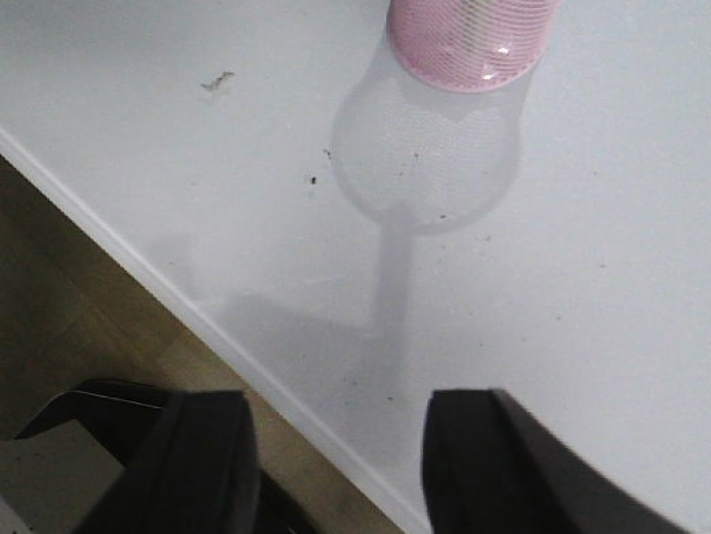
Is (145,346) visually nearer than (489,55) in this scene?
No

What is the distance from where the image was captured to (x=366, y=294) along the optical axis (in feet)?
1.013

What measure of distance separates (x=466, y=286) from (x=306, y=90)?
0.427 feet

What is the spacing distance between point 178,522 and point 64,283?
111.8cm

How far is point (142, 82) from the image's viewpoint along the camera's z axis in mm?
349

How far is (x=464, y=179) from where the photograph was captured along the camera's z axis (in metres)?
0.323

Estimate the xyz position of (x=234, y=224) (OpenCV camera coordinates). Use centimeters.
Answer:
(-5.9, -2.1, 32.3)

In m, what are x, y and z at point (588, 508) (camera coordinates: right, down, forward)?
(0.026, 0.027, 0.077)

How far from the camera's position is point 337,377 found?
0.976 ft

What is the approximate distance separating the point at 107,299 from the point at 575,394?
3.074 ft

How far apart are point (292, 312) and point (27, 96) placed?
18.7 cm

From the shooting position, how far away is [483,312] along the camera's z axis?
303 millimetres

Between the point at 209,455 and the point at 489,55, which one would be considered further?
the point at 489,55

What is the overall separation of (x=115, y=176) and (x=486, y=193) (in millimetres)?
184

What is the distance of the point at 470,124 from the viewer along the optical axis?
33.2cm

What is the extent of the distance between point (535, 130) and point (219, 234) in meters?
0.162

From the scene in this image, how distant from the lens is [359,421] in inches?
11.46

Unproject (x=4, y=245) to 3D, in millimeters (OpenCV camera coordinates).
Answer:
(-595, -37, 1121)

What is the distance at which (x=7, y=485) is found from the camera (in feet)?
2.391

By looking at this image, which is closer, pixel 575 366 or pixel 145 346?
pixel 575 366

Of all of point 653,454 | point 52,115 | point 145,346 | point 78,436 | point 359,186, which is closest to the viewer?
point 653,454

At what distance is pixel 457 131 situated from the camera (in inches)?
13.03

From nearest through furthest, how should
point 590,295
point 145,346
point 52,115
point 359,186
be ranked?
point 590,295 → point 359,186 → point 52,115 → point 145,346
